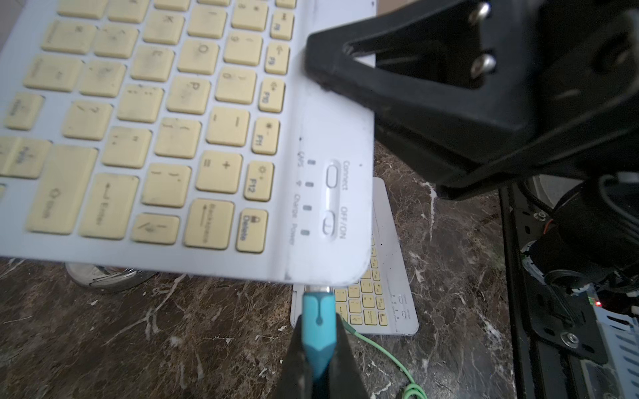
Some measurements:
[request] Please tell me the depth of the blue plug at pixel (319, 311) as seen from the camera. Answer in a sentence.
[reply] The distance between the lens and the blue plug at pixel (319, 311) is 0.072 metres.
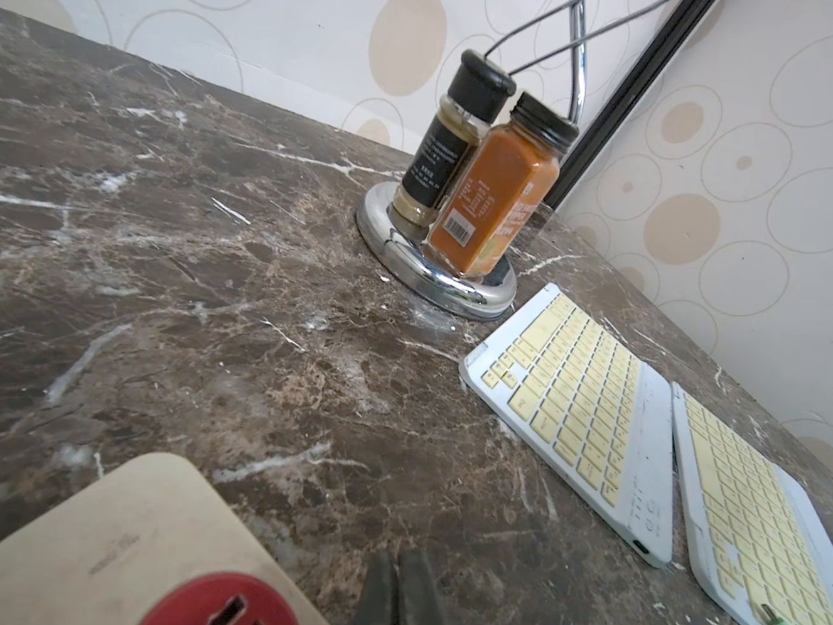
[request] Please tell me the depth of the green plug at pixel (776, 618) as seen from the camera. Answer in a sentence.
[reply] The distance between the lens and the green plug at pixel (776, 618) is 0.233 metres.
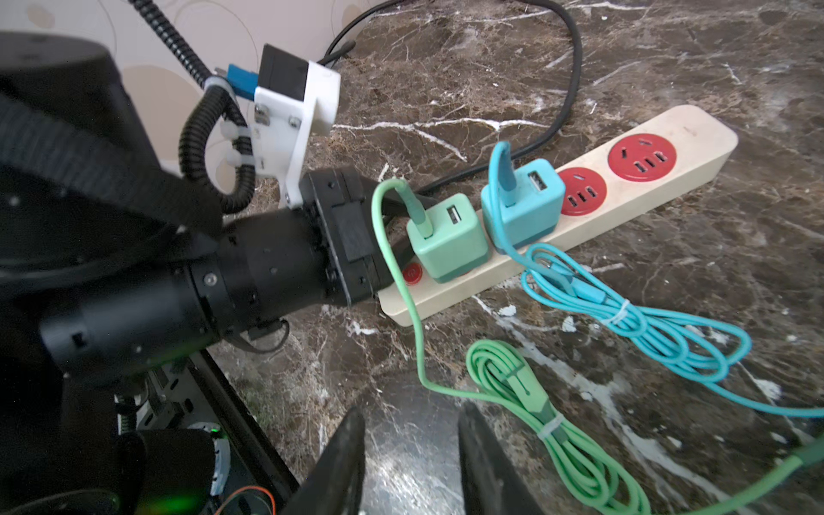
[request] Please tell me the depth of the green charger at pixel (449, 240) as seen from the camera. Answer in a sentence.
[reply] The distance between the lens and the green charger at pixel (449, 240) is 0.167 metres.
